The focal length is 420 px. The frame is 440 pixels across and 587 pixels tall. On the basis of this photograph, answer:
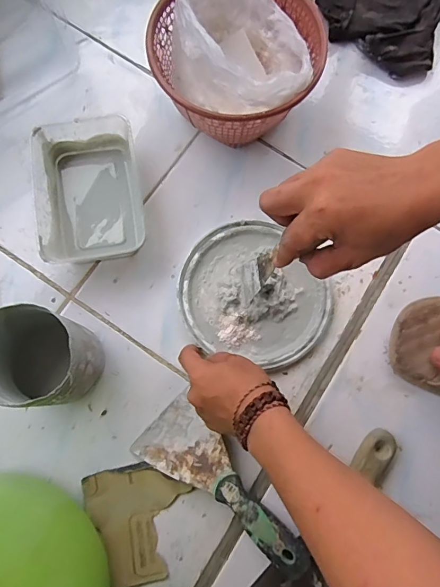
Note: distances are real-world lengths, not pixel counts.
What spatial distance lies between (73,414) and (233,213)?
0.999 feet

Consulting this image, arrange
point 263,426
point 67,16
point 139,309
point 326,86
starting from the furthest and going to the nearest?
point 67,16 > point 326,86 > point 139,309 > point 263,426

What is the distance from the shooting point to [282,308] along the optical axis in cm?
47.7

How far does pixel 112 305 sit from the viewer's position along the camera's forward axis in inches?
19.30

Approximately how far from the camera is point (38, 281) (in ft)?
1.634

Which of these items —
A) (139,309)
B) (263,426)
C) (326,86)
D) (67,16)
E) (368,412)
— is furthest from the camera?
(67,16)

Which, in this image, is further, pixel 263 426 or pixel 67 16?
pixel 67 16

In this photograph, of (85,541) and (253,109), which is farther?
(85,541)

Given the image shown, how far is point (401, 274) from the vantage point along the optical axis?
467mm

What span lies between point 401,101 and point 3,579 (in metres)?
0.725

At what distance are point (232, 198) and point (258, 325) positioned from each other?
169mm

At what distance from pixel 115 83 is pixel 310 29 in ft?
0.861

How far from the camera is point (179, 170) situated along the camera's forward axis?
520 millimetres

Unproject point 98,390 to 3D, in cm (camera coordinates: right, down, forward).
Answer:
(-13.9, 11.1, 47.6)

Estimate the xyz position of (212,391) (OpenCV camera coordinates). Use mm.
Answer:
(-7, 89, 377)

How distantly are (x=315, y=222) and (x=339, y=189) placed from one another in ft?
0.086

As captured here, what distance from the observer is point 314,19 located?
0.464m

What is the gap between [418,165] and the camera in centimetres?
27.9

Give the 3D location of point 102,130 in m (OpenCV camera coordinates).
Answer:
(-0.141, -0.196, 0.501)

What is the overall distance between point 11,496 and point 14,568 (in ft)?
0.275

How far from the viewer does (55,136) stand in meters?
0.498

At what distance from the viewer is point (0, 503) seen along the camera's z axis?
47.5cm

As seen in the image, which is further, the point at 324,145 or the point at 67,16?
the point at 67,16
